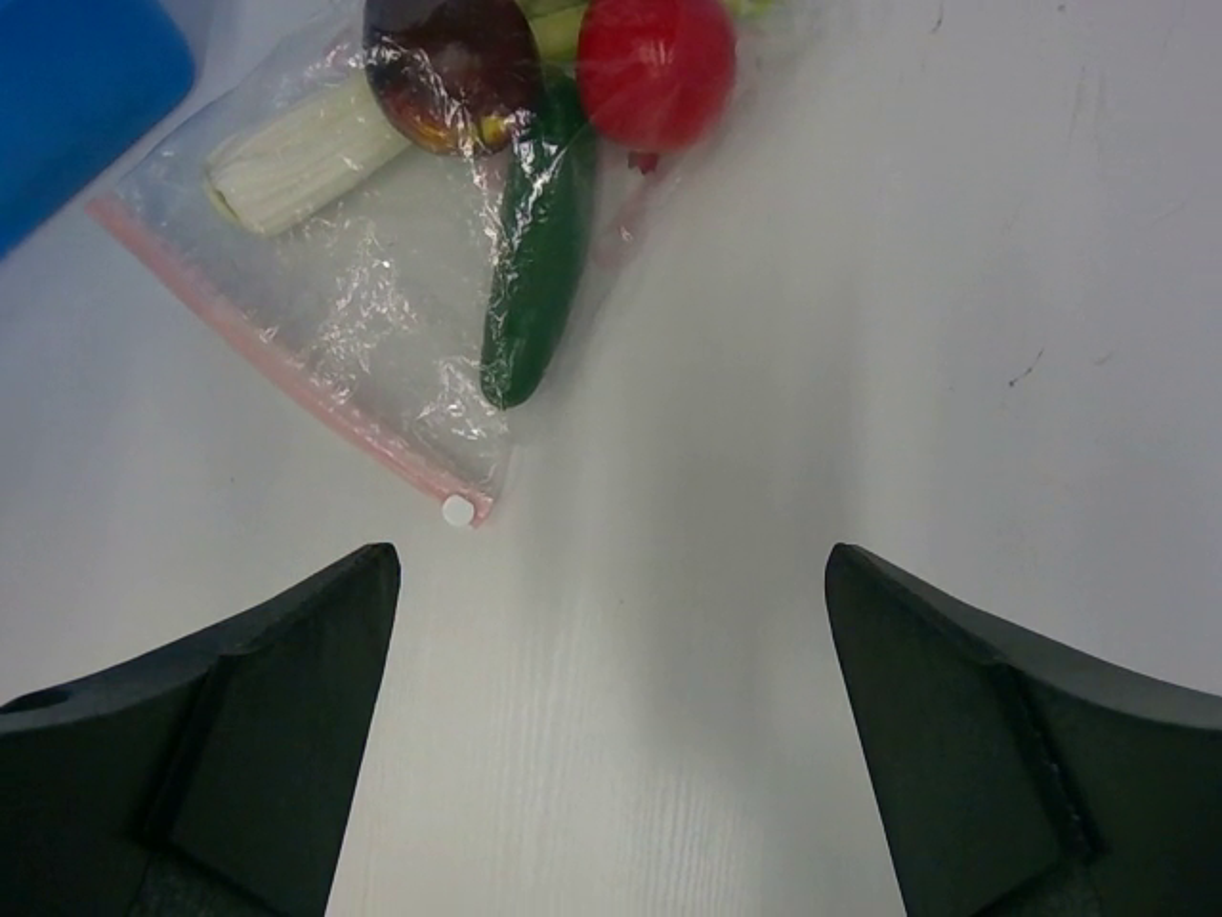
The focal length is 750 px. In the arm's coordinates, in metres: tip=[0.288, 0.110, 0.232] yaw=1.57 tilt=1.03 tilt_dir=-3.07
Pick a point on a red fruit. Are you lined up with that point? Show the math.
Red fruit: at (655, 58)
Spot straight below the gripper: (673, 577)
Error right in the picture ≈ 0.002 m
Error up in the picture ≈ 0.216 m
Picture right, in the arm's axes = (cos(yaw), sin(yaw)) = (cos(1.57), sin(1.57)) = (0.001, 1.000)
Picture up, in the arm's axes = (-sin(yaw), cos(yaw)) = (-1.000, 0.001)
Move = error right × picture right + error up × picture up = 0.002 × (0.001, 1.000) + 0.216 × (-1.000, 0.001) = (-0.216, 0.002) m
Target = tip + move = (0.288, 0.110) + (-0.216, 0.002) = (0.072, 0.112) m
Length of the move = √((-0.216)² + 0.002²) = 0.216 m
Lined up (within 0.02 m)? 0.216 ≥ 0.02, so no
